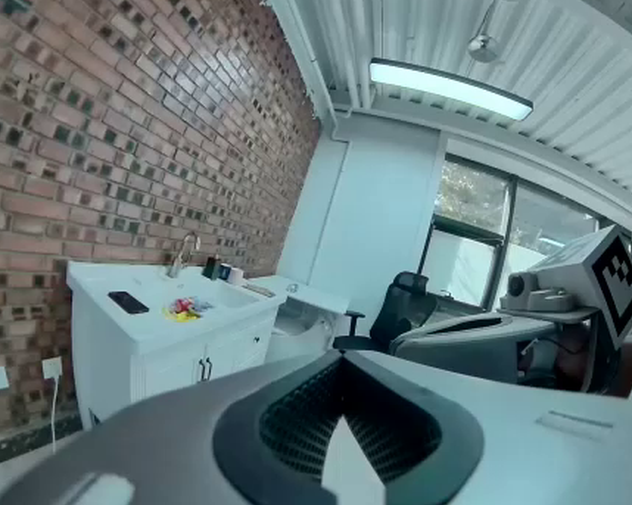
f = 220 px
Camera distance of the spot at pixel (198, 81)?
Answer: Maybe 840 mm.
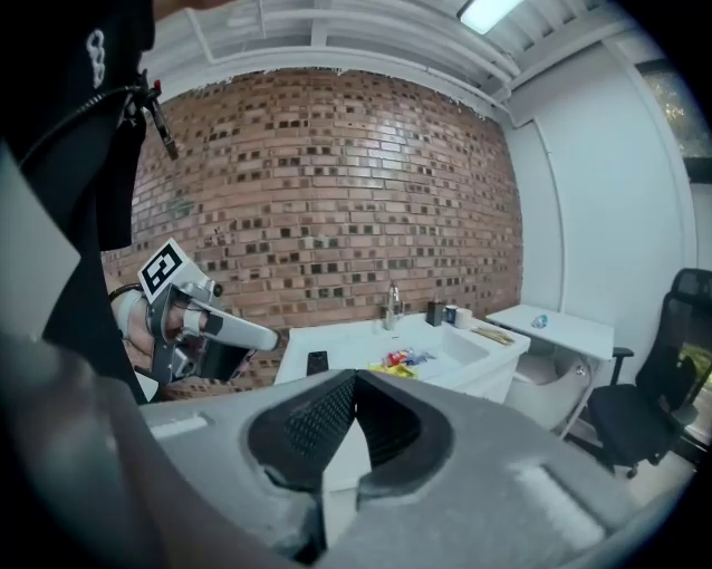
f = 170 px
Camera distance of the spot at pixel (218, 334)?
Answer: Maybe 138 mm.
